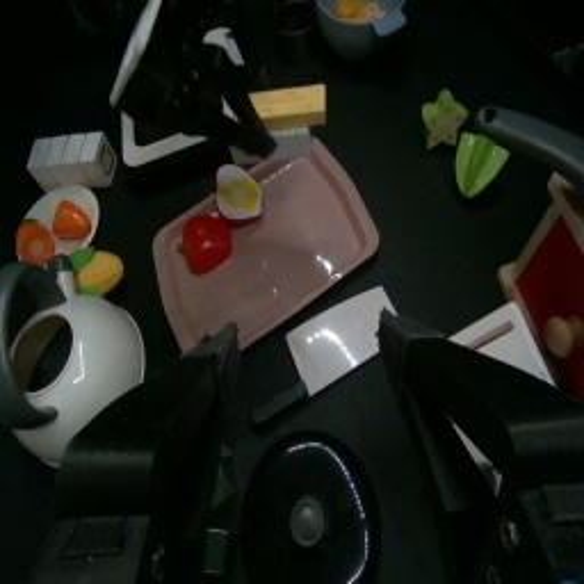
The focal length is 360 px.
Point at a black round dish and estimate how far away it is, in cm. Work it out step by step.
Position in the image: (309, 514)
Edge pixels: (245, 508), (377, 508)
Apparent span = 377 − 245 = 132 px
True span ≈ 10.6 cm
Depth = focal length × true span ÷ apparent span = 360 × 10.6 ÷ 132 = 28.9 cm
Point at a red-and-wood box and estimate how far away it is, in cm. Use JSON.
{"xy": [560, 286], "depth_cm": 28.5}
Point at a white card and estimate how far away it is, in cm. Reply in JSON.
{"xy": [354, 347], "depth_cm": 34.0}
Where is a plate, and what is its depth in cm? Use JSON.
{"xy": [286, 240], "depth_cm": 39.2}
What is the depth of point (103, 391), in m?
0.304
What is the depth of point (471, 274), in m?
0.355
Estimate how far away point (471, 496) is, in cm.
10.3
